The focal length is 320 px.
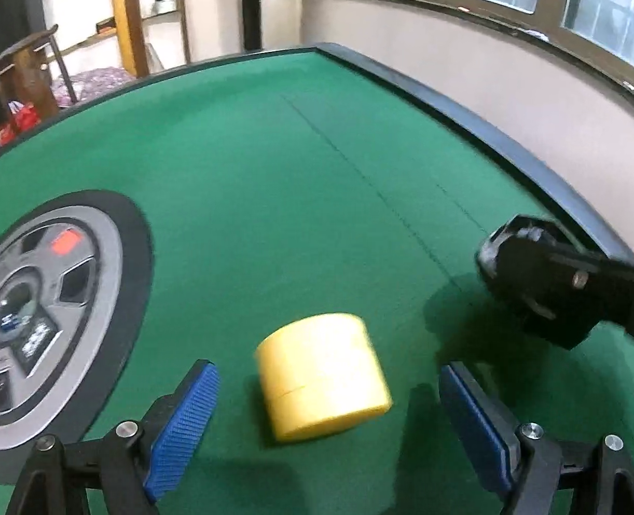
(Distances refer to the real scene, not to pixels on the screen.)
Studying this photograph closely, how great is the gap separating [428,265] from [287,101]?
241 mm

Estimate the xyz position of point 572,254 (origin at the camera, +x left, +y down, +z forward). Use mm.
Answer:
(-84, -2, 81)

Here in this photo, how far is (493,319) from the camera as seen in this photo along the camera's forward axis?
0.14 m

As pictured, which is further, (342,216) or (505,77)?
(505,77)

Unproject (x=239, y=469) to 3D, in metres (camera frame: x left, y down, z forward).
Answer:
(0.031, 0.080, 0.099)

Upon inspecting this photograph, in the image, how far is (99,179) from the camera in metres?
0.23

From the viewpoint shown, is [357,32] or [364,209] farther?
[357,32]

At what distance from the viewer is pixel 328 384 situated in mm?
89

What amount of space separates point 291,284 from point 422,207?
3.97 inches

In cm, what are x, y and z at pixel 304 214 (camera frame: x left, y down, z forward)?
(0.7, -2.6, 19.0)

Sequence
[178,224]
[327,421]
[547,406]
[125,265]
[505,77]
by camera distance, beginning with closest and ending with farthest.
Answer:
[327,421] < [547,406] < [125,265] < [178,224] < [505,77]

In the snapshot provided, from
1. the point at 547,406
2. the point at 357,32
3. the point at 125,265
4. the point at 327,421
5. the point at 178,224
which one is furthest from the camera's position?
the point at 357,32

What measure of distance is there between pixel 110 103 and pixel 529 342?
21.78 inches

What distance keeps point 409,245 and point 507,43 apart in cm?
97.4

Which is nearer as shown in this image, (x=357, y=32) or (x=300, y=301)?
(x=300, y=301)

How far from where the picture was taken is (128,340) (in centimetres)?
13.3

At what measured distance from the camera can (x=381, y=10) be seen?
1.06 m

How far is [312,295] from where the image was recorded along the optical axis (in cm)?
15.3

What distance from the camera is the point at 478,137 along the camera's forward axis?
257 mm

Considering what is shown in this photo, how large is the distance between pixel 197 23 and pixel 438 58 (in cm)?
144.2

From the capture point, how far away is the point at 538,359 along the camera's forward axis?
4.96 inches

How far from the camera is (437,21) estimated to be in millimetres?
861

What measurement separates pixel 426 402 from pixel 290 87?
13.94 inches
